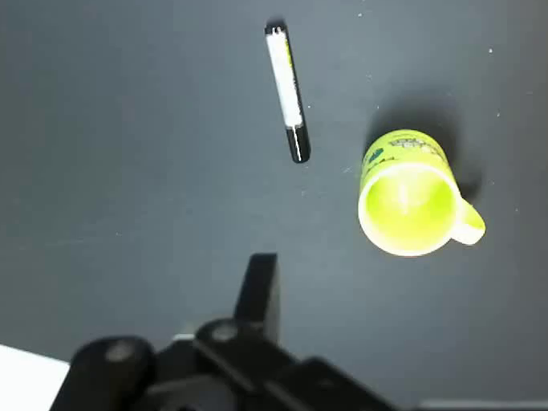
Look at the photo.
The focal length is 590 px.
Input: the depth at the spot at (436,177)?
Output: 53.3 cm
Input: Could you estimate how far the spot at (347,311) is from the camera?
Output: 64.8 cm
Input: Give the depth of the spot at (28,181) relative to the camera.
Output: 63.5 cm
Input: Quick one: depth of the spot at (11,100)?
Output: 60.0 cm
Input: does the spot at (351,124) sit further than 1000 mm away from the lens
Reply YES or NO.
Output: NO
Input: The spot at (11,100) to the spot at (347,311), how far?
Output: 40.3 cm
